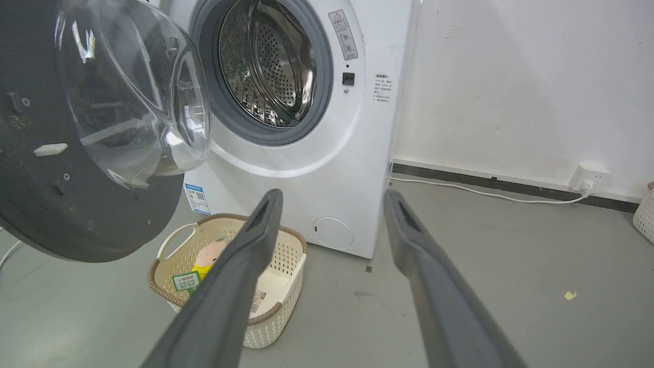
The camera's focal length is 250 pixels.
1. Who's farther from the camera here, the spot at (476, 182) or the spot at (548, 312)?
spot at (476, 182)
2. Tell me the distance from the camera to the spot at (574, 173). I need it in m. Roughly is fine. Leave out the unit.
0.89
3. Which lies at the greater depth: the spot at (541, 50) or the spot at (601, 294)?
spot at (541, 50)
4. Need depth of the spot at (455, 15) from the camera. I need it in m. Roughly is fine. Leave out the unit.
0.77
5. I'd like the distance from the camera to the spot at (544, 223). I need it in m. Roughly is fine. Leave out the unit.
0.85
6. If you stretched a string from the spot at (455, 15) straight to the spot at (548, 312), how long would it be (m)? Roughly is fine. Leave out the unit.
0.87
